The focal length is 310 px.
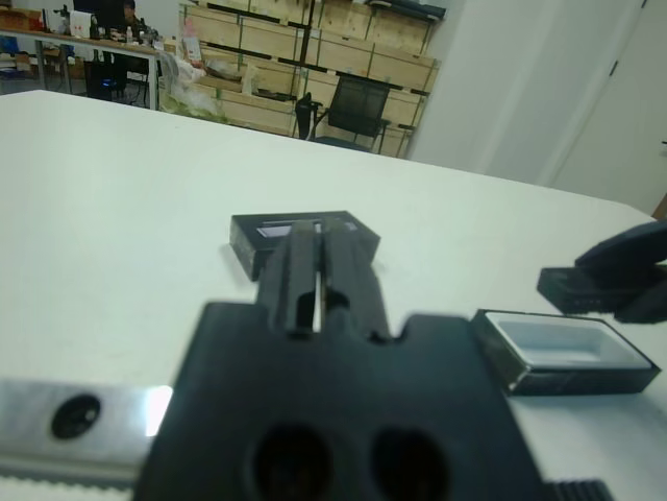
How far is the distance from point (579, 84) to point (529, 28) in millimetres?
553

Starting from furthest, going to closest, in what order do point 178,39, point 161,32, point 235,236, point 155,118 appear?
1. point 161,32
2. point 178,39
3. point 155,118
4. point 235,236

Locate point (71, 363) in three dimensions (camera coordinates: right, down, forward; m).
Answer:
(-0.109, 0.050, 0.136)

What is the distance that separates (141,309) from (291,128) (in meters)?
2.49

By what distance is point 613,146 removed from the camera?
198.8cm

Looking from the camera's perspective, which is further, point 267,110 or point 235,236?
point 267,110

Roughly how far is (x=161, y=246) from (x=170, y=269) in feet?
0.10

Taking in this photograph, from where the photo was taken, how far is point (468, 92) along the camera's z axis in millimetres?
2330

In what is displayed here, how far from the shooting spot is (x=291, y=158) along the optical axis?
508 mm

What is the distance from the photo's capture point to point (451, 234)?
1.186ft

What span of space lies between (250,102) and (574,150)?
2.50 meters

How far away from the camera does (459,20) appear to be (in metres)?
2.16

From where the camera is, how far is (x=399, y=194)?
45.3cm

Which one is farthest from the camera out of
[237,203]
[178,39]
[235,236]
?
[178,39]

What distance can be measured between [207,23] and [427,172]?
2724 mm

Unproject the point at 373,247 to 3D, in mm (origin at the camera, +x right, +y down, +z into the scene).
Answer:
(49, -4, 259)

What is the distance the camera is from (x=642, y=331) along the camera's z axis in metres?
0.26

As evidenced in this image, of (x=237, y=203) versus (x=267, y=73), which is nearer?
(x=237, y=203)

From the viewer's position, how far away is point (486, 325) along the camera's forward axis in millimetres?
194

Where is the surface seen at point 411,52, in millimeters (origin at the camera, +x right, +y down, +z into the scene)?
(731, -1520, 2341)

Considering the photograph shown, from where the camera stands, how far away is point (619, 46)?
2.05 m

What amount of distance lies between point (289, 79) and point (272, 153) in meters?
2.44
